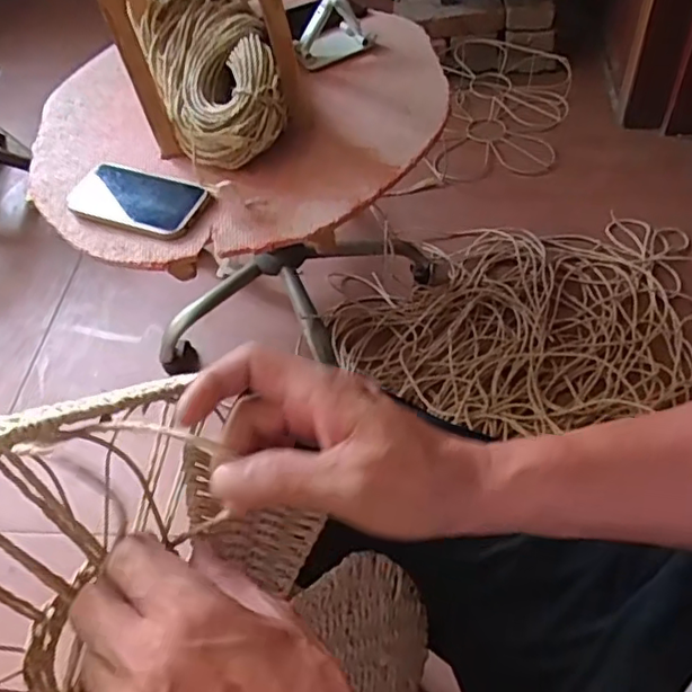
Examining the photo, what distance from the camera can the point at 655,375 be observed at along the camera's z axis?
98.3cm

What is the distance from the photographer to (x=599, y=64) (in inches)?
55.95

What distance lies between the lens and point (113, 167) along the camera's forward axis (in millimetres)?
789

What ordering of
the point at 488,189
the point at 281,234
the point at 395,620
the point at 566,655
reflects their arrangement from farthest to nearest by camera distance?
the point at 488,189
the point at 281,234
the point at 395,620
the point at 566,655

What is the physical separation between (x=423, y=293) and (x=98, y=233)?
556 mm

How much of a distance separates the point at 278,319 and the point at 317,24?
49.9 centimetres

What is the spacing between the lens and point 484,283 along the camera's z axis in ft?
3.703

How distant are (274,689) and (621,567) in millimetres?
247

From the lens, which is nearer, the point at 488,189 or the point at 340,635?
the point at 340,635

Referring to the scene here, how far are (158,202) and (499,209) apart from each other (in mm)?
740

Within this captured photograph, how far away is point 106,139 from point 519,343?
0.668 m

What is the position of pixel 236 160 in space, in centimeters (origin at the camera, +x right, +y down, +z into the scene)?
(-12.8, -21.8, 77.0)

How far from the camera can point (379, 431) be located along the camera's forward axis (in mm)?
317

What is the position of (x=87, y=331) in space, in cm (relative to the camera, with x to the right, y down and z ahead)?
(-45.0, -2.8, 118.3)

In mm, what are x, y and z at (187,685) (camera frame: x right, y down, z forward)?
(-62, 134, 277)

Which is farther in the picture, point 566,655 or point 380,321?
point 380,321

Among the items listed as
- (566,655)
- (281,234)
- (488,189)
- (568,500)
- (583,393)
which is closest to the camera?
(568,500)

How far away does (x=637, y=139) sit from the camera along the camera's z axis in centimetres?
131.5

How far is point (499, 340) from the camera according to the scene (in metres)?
1.052

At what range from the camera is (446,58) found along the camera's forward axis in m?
1.390

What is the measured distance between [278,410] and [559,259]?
91.7 cm

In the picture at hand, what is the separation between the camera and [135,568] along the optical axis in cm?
30.8

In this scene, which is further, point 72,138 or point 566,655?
point 72,138
